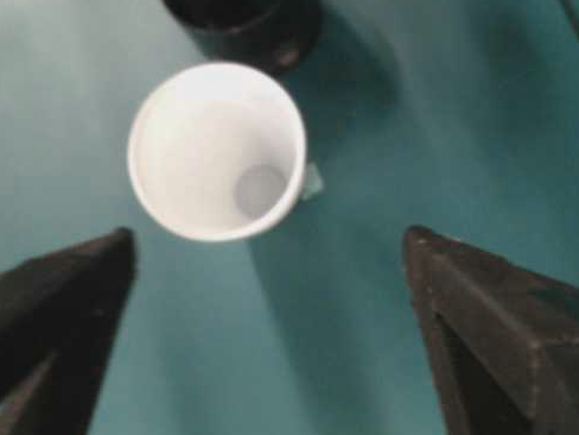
Depth to point x=408, y=27, please. Measure in millimeters. Roughly is fine. Return JSON. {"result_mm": 391}
If you stretched a string from point x=56, y=19 straight to point x=37, y=222, how long would it be in millimeters? Roughly is fine. Return JSON. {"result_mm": 125}
200 mm: is point x=456, y=287 farther than that from the camera? Return JSON. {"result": false}
How far from the camera would you say point x=56, y=19 is in millimeters? Roughly is fine. Return JSON. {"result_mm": 447}
Can you tell how far point x=210, y=158 is from the camera in millimeters? Roughly is fine. Return JSON. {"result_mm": 375}
Determine whether point x=37, y=222 is located at a distance greater than 190 mm from the camera. Return JSON. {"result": true}
Identify whichever of point x=8, y=358 and point x=389, y=13 lies farther from the camera. Return JSON. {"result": "point x=389, y=13"}
